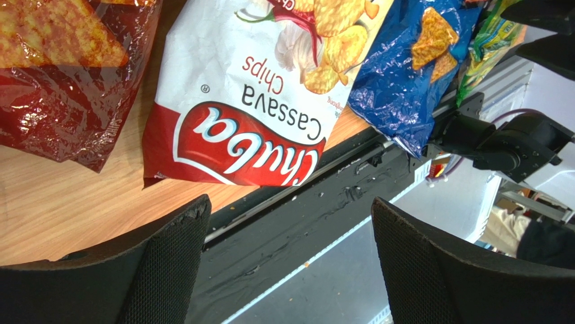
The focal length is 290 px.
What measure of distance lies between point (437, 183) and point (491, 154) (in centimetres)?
17.0

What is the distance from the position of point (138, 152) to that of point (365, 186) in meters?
0.303

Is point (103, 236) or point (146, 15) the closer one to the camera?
point (146, 15)

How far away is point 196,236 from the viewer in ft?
0.420

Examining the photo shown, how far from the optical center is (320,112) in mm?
248

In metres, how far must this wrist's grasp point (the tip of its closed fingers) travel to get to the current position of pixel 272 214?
0.195

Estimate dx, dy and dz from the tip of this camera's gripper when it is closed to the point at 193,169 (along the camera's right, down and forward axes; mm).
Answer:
(-65, -16, 46)

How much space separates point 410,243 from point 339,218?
320mm

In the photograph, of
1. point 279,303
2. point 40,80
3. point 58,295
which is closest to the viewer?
point 58,295

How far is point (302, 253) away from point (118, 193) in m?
0.245

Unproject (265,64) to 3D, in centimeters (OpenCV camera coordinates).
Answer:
(-1.8, -6.8, 19.8)

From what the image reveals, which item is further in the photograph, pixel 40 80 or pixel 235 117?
pixel 235 117

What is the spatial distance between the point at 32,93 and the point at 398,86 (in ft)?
0.994

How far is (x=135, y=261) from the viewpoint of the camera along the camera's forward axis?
7.8cm

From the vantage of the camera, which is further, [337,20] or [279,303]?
[279,303]

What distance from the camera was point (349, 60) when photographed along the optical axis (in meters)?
0.266

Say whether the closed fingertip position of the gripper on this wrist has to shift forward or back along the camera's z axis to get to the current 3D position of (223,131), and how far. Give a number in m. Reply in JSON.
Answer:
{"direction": "forward", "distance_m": 0.050}

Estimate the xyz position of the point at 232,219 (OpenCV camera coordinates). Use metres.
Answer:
(-0.064, 0.059, 0.314)

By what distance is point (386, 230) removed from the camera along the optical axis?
0.125 metres

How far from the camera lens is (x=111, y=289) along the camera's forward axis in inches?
2.68

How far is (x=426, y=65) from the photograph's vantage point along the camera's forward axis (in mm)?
328

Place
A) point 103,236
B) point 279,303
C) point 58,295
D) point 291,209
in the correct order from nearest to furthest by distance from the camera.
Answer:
1. point 58,295
2. point 103,236
3. point 291,209
4. point 279,303

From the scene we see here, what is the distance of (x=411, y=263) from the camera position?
10.0 centimetres

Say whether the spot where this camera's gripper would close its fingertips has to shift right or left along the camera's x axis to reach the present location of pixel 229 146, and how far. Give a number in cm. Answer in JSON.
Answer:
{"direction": "left", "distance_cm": 4.2}

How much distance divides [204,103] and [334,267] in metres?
0.365

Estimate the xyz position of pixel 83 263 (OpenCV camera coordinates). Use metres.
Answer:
(-0.046, 0.022, 0.063)

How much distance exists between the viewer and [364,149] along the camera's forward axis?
1.313 ft
